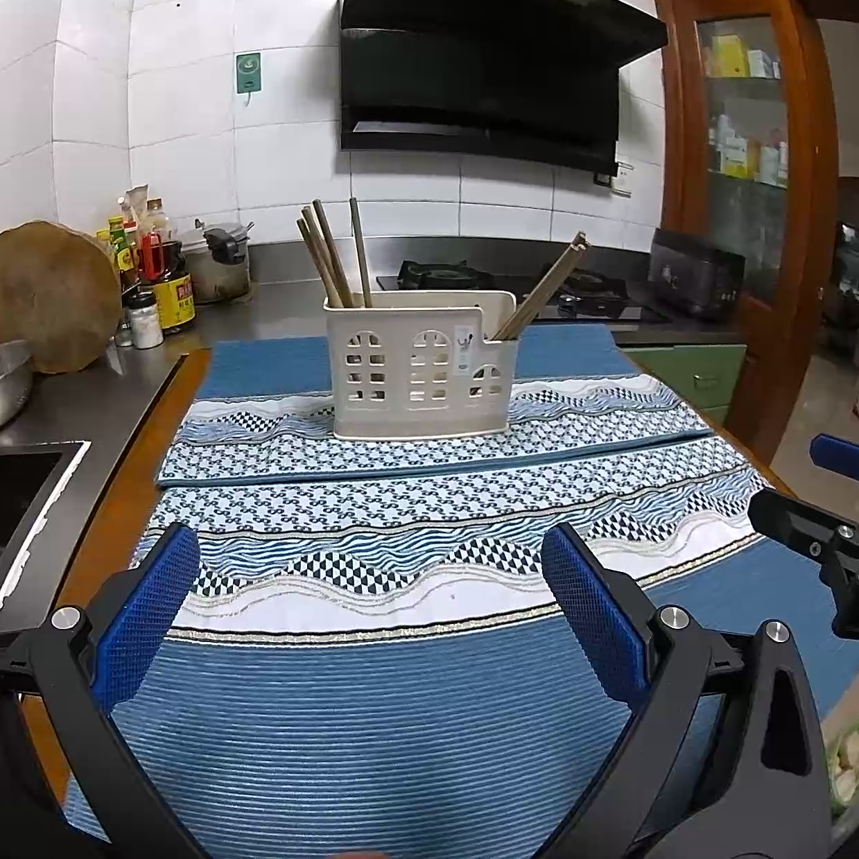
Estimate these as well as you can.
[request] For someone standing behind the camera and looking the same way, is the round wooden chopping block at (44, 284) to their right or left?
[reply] left
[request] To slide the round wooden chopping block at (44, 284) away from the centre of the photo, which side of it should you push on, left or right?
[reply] right
